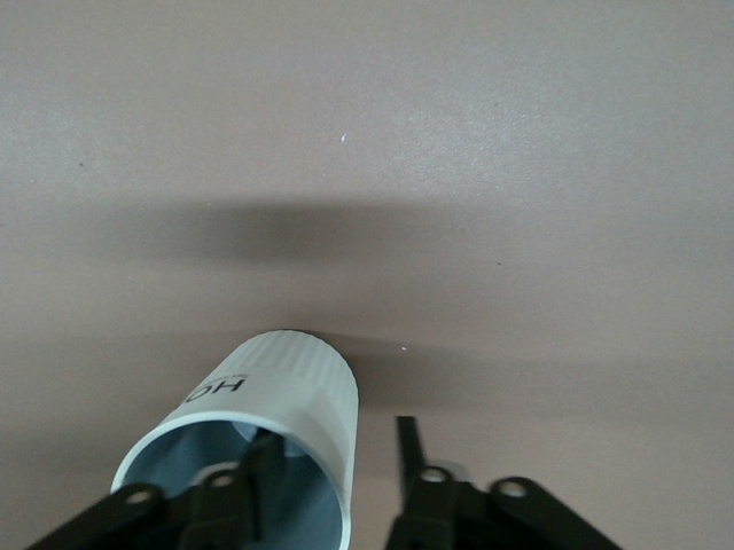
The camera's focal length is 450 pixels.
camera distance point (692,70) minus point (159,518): 3.9 inches
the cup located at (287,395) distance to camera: 6.7 inches
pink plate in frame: no
